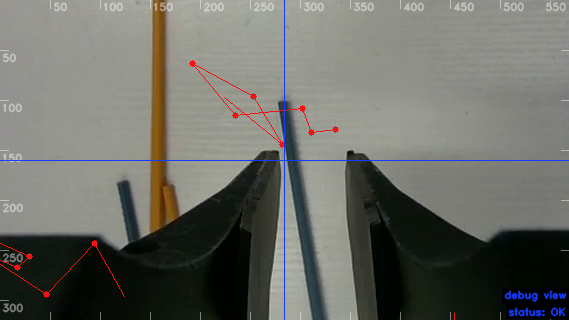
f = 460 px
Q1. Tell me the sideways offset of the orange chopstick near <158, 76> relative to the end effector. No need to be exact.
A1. 8 cm to the left.

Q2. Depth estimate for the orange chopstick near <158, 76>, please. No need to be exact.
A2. 23 cm.

